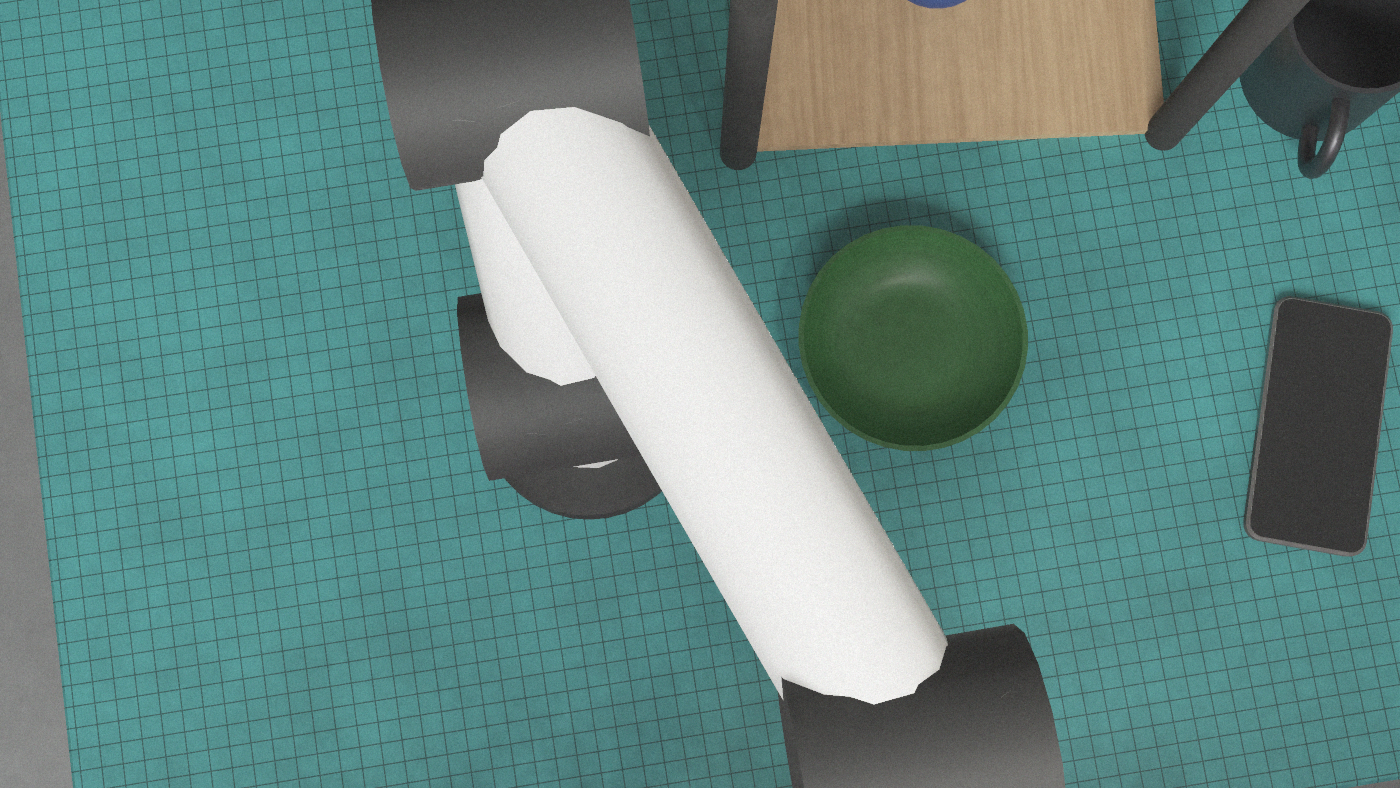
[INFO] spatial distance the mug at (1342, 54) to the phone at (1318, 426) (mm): 224
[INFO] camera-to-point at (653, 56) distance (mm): 1087
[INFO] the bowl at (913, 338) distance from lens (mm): 1059
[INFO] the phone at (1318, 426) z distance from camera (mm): 1049
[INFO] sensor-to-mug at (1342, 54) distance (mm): 1087
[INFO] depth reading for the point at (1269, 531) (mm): 1039
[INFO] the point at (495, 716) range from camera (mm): 1027
